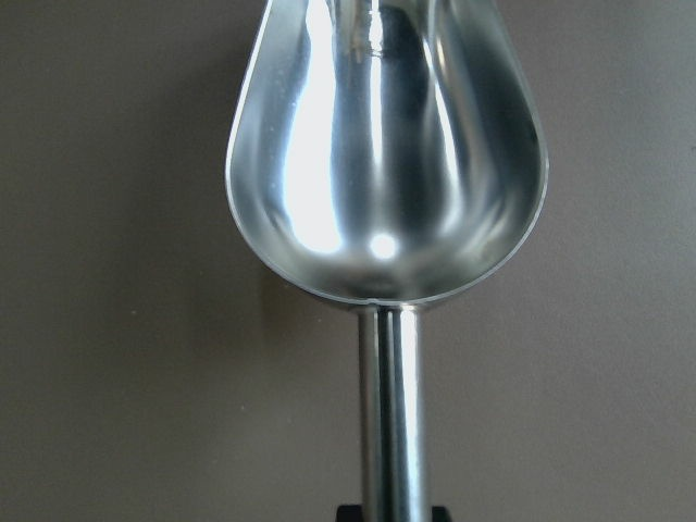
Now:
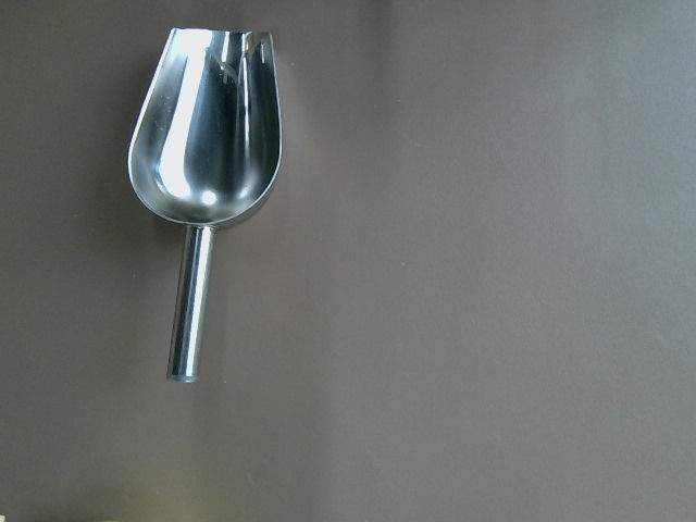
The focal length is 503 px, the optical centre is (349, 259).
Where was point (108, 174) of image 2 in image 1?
[169, 235]
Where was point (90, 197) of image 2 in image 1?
[142, 276]
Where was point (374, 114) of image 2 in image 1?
[610, 103]
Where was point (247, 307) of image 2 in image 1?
[429, 444]
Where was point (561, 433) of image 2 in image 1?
out of view
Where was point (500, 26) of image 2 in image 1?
out of view
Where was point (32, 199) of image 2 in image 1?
[40, 287]
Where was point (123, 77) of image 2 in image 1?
[184, 74]
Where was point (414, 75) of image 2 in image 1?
[667, 37]
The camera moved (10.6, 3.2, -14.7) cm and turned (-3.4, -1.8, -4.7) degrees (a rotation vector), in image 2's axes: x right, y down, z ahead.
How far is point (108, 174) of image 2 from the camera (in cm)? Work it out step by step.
Match in image 1: (169, 235)
Lens distortion: small
Without the rotation = (169, 235) rotated by (3.4, 1.8, 4.7) degrees = (189, 191)
Parallax in x = 189 - 108 = 81 px
Pixels from centre = 189 - 349 = -160 px
Depth = (focal length * move right - pixels from centre * move ahead) / parallax = (503 * 10.6 - (-160) * (-14.7)) / 81 = (5331.8 - 2352) / 81 = 2979.8 / 81 = 36.8 cm
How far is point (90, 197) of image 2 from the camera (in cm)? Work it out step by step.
Match in image 1: (142, 276)
Lens distortion: small
Without the rotation = (142, 276) rotated by (3.4, 1.8, 4.7) degrees = (161, 230)
Parallax in x = 161 - 90 = 71 px
Pixels from centre = 161 - 349 = -188 px
Depth = (focal length * move right - pixels from centre * move ahead) / parallax = (503 * 10.6 - (-188) * (-14.7)) / 71 = (5331.8 - 2763.6) / 71 = 2568.2 / 71 = 36.2 cm
